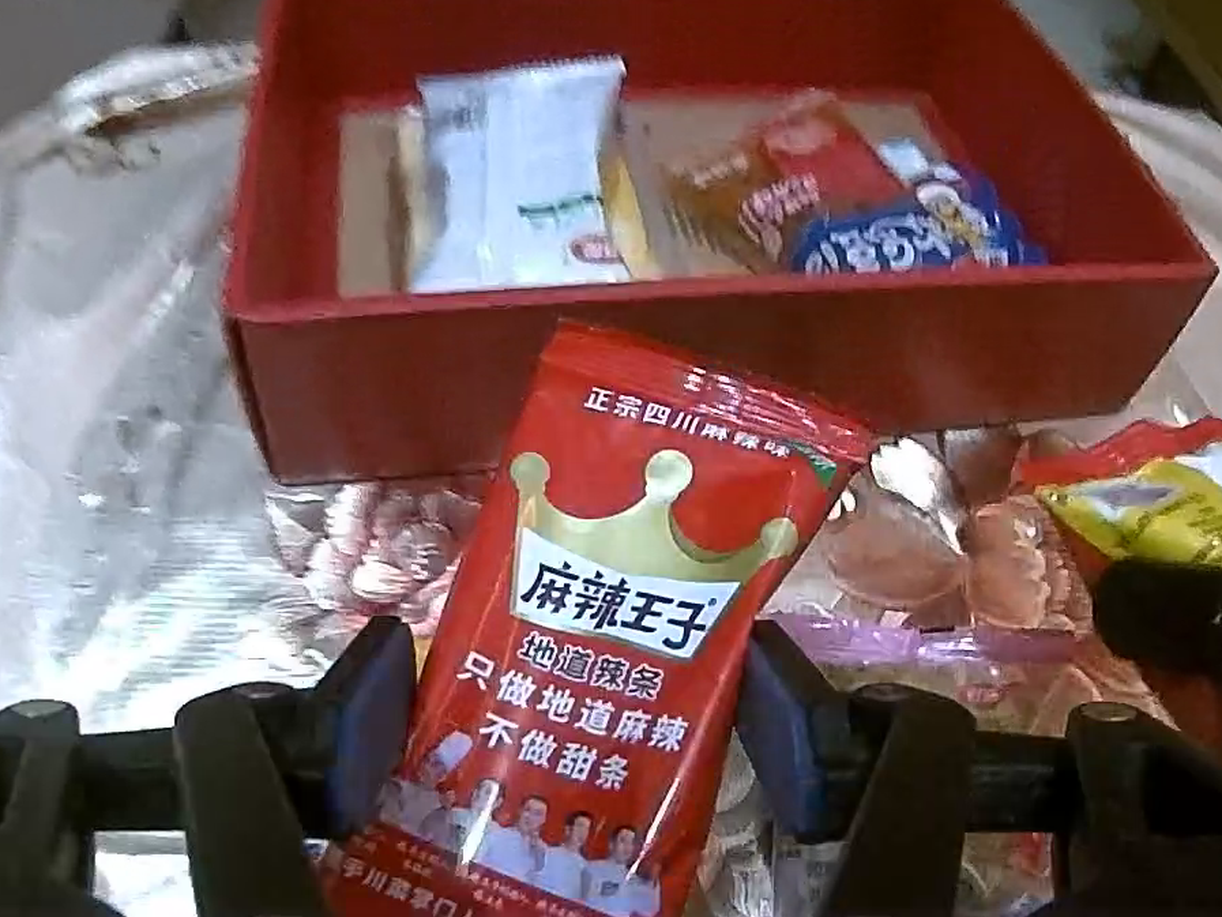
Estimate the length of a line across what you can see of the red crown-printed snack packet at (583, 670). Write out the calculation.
Actual span ≈ 4.8 cm
Edges: (443, 613), (728, 730)
Apparent span = √((728 − 443)² + (730 − 613)²) = 308 px
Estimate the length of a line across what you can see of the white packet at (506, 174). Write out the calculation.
Actual span ≈ 5.3 cm
Edges: (426, 177), (601, 172)
Apparent span = √((601 − 426)² + (177 − 172)²) = 175 px
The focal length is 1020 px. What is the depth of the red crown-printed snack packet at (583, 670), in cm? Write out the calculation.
Depth = focal length × actual span / apparent span = 1020 × 4.8 / 308 = 15.9 cm
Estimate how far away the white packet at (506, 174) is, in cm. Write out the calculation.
Depth = focal length × actual span / apparent span = 1020 × 5.3 / 175 = 30.9 cm
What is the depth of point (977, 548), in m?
0.278
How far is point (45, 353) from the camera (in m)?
0.290
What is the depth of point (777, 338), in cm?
25.6
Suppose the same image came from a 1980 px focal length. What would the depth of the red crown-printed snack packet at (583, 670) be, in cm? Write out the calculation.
Depth = focal length × actual span / apparent span = 1980 × 4.8 / 308 = 30.9 cm
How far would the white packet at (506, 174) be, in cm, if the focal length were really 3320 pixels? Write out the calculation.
Depth = focal length × actual span / apparent span = 3320 × 5.3 / 175 = 100.5 cm
